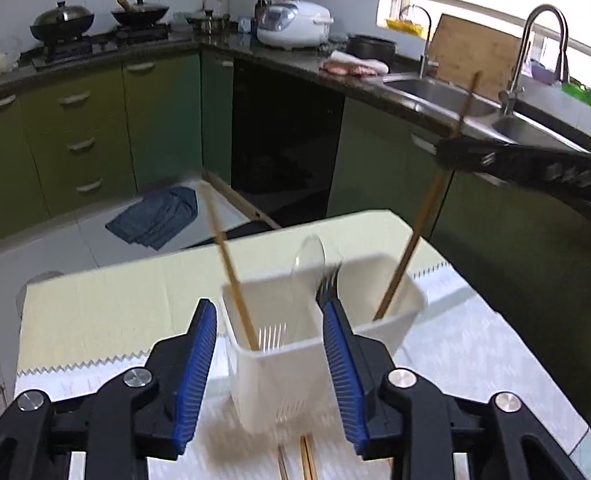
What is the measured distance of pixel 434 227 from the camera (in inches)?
39.15

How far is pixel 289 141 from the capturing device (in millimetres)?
1334

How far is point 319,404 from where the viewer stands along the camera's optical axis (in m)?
0.31

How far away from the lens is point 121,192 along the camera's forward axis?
168.7 centimetres

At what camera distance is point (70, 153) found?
53.66 inches

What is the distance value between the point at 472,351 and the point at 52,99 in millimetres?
1612

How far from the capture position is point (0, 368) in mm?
919

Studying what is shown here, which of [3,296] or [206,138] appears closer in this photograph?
[3,296]

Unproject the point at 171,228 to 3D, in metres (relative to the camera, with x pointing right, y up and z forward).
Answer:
(-0.591, 0.051, 1.654)

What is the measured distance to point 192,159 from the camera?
1.89 metres

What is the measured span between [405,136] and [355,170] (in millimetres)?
233

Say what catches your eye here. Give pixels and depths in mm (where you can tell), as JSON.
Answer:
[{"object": "fork", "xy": [329, 283], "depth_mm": 280}, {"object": "white patterned cloth", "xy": [477, 354], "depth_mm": 404}, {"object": "chopstick", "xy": [233, 280]}, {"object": "white plastic utensil holder", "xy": [300, 354], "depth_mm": 222}, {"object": "clear spoon", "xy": [309, 256]}, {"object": "sink", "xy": [441, 95], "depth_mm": 1110}]

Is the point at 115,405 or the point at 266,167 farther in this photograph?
the point at 266,167

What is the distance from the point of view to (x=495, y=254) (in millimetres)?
864

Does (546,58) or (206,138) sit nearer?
(546,58)

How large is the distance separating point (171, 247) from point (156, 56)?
881 mm

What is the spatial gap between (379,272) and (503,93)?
1.05 metres

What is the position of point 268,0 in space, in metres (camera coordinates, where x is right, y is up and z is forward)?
(-0.126, 1.289, 1.638)
